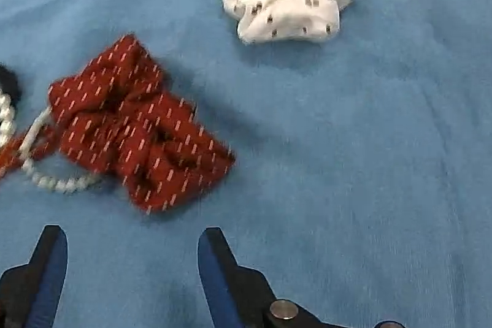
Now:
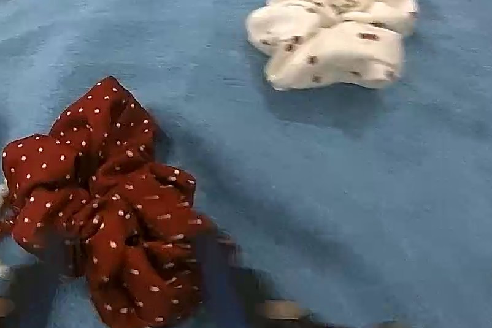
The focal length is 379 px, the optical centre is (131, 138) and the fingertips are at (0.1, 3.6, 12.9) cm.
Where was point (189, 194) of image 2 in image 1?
[192, 113]
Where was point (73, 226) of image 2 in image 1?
[108, 138]
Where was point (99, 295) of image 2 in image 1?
[129, 182]
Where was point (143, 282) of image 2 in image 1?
[163, 171]
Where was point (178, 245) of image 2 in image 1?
[188, 145]
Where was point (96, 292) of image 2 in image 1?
[126, 180]
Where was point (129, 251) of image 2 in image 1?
[152, 150]
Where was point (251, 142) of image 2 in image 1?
[228, 79]
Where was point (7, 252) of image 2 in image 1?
[47, 167]
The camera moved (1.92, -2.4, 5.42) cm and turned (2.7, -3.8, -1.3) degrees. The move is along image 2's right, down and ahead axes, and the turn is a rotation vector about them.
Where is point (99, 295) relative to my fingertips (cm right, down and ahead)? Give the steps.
Same point in image 1: (129, 182)
Lens distortion: too large to triangulate
Depth by eye ≈ 12.1 cm
Right of the camera ≈ -1.1 cm
Down from the camera ≈ 5.3 cm
Offset = (right, down, depth) - fingertips = (-1.1, 5.3, 12.1) - (0.1, 3.6, 12.9) = (-1.2, 1.7, -0.8) cm
Would closing now pinch that exact spot? maybe
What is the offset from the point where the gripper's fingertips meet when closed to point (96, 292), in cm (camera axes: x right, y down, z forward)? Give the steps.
Same point in image 1: (126, 180)
Lens distortion: too large to triangulate
Depth by eye ≈ 12.2 cm
Right of the camera ≈ -1.2 cm
Down from the camera ≈ 5.3 cm
Offset = (right, down, depth) - fingertips = (-1.2, 5.3, 12.2) - (0.1, 3.6, 12.9) = (-1.3, 1.7, -0.7) cm
Would closing now pinch that exact spot? maybe
